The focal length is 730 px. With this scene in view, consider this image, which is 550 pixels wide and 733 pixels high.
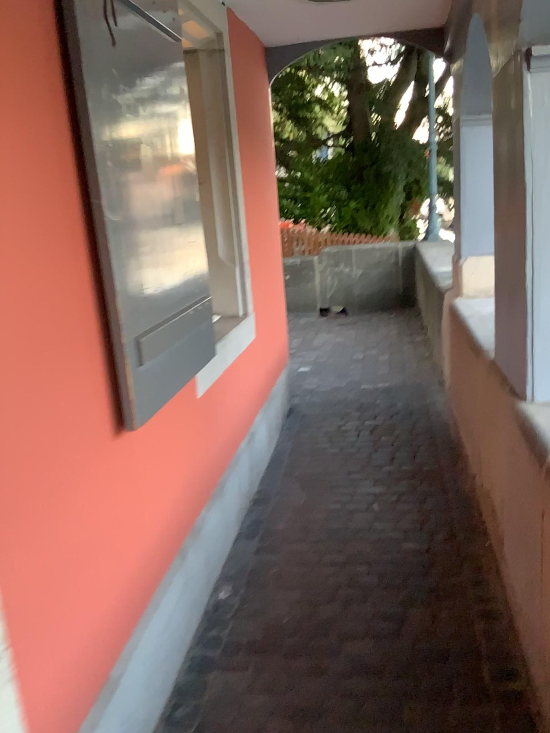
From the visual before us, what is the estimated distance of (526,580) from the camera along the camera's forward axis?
5.65 feet

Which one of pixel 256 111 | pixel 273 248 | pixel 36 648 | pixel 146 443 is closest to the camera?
pixel 36 648

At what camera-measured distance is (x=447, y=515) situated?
3.03m

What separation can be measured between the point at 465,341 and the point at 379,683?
1421 mm

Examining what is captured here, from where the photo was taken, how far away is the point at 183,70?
2405 millimetres

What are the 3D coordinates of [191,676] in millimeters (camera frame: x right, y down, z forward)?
(-245, 906, 2101)

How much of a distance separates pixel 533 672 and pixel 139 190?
1547 mm

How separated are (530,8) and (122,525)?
168cm

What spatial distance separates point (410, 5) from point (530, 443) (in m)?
2.56

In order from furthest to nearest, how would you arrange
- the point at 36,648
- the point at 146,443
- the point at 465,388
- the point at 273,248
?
the point at 273,248 → the point at 465,388 → the point at 146,443 → the point at 36,648

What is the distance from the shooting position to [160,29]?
2.20 metres

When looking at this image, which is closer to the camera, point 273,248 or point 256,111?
point 256,111

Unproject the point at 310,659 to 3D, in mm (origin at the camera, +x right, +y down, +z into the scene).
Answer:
(107, 876, 2154)

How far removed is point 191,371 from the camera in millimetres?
2297

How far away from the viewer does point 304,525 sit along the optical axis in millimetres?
3065

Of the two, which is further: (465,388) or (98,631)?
(465,388)

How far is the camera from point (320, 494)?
3365 mm

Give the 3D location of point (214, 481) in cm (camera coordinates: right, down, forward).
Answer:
(-24, 46, 288)

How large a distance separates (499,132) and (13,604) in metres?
1.82

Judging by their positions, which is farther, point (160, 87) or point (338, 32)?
point (338, 32)

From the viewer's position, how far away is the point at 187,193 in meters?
2.45

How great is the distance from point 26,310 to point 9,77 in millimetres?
434

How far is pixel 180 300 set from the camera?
7.28ft
